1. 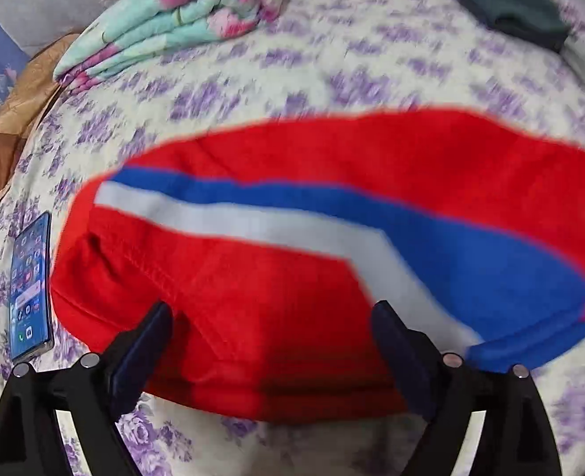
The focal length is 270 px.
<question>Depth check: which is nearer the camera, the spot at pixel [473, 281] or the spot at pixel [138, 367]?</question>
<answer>spot at pixel [138, 367]</answer>
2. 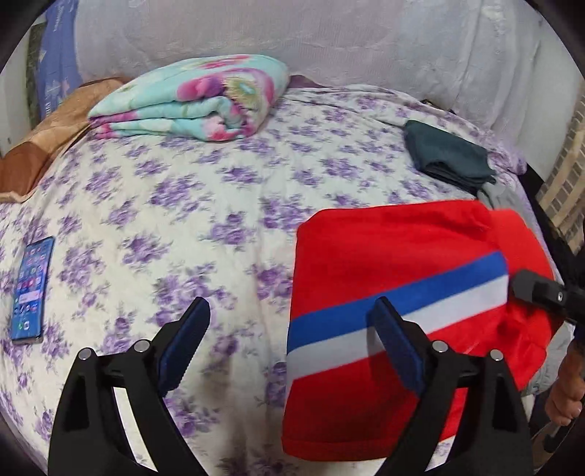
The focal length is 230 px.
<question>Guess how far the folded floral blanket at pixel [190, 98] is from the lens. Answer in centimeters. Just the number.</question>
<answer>32.0</answer>
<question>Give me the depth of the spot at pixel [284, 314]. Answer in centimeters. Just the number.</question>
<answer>19.8</answer>
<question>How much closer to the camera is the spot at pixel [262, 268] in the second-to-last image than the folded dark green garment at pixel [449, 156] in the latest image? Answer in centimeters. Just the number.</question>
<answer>29.7</answer>
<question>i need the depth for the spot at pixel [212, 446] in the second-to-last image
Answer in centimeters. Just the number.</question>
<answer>10.0</answer>
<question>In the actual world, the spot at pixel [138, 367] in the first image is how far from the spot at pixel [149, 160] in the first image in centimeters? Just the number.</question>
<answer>12.6</answer>
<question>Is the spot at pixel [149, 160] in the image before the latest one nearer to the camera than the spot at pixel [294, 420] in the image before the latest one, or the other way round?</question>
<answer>spot at pixel [294, 420] in the image before the latest one</answer>
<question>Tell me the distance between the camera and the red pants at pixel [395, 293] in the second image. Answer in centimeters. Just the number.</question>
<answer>12.0</answer>
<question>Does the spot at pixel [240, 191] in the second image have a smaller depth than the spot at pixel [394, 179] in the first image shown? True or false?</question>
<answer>false</answer>
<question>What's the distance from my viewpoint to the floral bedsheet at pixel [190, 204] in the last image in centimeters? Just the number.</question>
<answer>25.2</answer>
